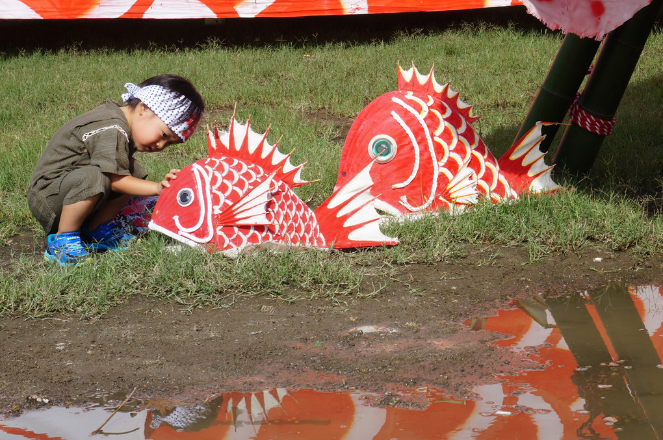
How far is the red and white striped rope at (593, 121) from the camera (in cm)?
752.9
